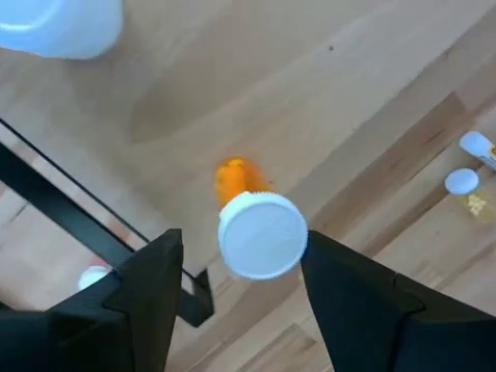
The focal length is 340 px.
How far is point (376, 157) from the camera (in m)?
0.322
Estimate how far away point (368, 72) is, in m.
0.147
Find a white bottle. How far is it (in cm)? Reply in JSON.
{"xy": [477, 144], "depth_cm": 31.4}
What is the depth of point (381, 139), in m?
0.316
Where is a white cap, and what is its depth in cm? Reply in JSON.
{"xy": [262, 231], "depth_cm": 10.0}
